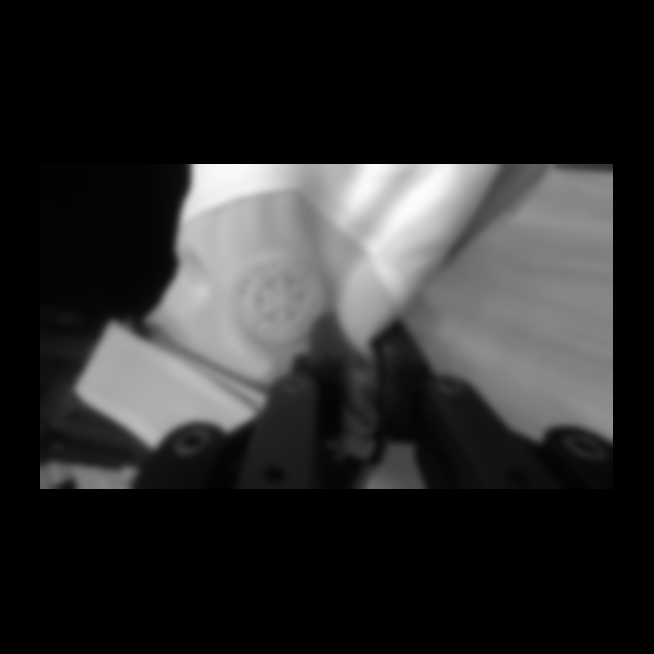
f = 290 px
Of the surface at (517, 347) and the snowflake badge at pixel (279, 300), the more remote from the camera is the surface at (517, 347).
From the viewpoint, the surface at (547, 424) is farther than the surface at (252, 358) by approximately 11 cm.
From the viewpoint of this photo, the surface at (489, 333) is 26 cm away.
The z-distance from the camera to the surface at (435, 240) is 8 cm.
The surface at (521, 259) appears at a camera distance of 28 cm.
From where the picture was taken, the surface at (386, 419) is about 8 cm away.
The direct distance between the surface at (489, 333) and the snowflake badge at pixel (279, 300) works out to 23 cm.
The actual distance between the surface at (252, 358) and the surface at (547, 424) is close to 22 cm.
